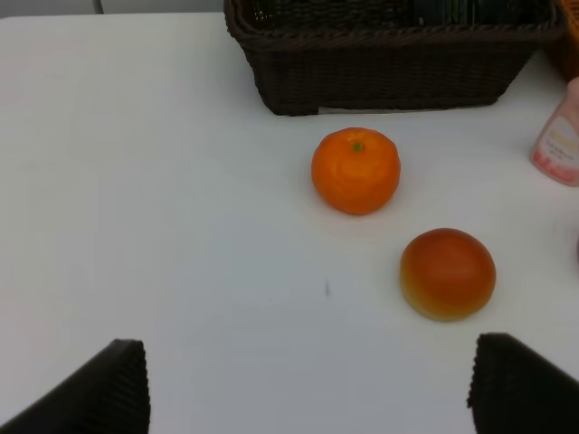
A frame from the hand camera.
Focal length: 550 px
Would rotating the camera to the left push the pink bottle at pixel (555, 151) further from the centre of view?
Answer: Yes
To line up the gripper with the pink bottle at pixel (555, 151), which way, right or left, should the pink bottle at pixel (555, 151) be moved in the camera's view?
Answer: Left
